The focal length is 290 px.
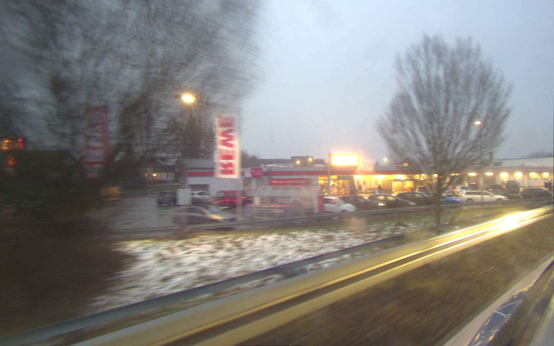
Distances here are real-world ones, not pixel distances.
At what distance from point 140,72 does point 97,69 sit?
1.60ft

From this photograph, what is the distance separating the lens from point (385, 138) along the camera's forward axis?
12608 millimetres

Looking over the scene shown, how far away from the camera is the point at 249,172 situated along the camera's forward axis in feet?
150

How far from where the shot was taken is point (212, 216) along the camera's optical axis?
18097 millimetres

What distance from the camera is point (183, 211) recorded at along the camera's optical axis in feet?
53.1

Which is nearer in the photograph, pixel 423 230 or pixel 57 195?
pixel 57 195

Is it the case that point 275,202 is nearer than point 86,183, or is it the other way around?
point 86,183

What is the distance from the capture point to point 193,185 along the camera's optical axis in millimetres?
44610

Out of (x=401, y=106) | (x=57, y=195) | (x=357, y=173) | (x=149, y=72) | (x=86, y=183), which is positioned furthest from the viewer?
(x=357, y=173)

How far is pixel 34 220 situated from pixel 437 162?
12.5 meters

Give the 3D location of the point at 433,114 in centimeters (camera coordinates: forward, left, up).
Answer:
(1117, -626, 206)

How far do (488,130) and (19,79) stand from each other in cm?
1183

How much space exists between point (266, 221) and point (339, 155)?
32112 millimetres

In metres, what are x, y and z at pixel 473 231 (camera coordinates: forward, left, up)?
(16.61, -11.62, -3.46)

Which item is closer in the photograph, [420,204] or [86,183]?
[86,183]

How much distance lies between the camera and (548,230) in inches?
296

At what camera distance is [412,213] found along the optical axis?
23.3m

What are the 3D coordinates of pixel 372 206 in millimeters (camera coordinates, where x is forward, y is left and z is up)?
(23703, -8198, -2958)

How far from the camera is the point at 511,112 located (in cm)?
1059

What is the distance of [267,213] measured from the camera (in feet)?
74.2

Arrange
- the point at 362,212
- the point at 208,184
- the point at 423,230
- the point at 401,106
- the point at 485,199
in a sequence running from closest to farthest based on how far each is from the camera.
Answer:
the point at 401,106 → the point at 423,230 → the point at 362,212 → the point at 485,199 → the point at 208,184

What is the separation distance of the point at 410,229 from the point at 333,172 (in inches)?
1232

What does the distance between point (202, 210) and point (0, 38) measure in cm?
1738
